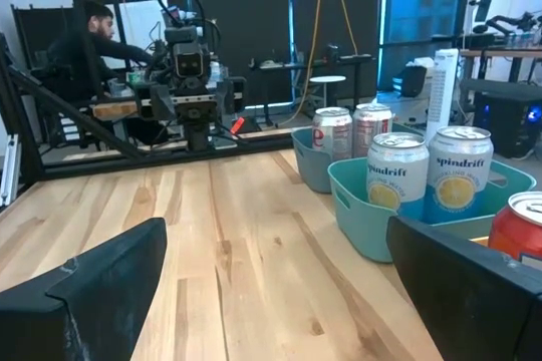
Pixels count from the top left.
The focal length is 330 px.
Distance from the fingertips to the teal bin @ (361,217): 10.3 inches.
The lateral shift required before the jaws line up with the silver can @ (332,119) is 4.5 inches right.
The along-axis distance from the fingertips to the silver can @ (332,119) works out to 16.7 inches.
